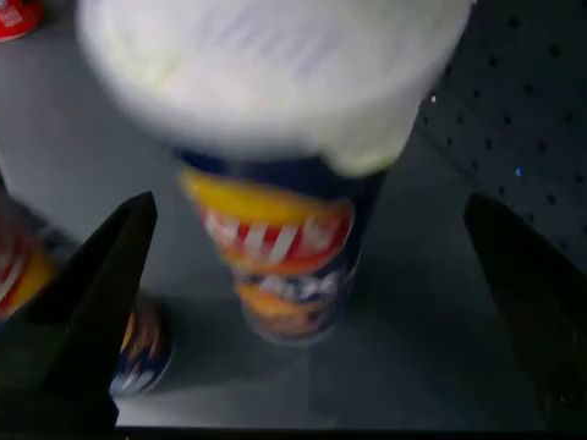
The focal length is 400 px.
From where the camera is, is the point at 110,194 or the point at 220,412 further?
the point at 110,194

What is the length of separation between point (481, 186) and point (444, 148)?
38mm

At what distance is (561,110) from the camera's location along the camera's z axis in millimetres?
217

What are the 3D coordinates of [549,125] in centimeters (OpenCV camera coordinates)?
(14.1, -5.2, 22.7)

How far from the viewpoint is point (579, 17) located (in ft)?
0.62

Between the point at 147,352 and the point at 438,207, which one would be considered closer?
the point at 147,352

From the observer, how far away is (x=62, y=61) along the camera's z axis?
0.36 meters

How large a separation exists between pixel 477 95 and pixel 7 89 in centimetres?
38.0

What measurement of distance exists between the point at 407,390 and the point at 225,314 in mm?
117

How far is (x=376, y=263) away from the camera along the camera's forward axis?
0.877 ft

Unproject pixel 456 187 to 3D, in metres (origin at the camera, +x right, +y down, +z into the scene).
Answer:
(0.117, -0.023, 0.295)

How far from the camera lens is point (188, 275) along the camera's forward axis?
0.27 meters

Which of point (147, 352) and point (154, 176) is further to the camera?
point (154, 176)

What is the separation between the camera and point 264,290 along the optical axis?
14.6cm

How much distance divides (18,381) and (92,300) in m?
0.02

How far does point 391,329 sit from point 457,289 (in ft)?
0.17

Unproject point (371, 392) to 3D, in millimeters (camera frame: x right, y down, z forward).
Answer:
(44, 99, 231)

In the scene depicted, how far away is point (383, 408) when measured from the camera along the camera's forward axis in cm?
22.8

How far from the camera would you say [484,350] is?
243mm

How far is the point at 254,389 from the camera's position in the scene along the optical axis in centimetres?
23.2

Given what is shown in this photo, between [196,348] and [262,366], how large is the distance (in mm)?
42
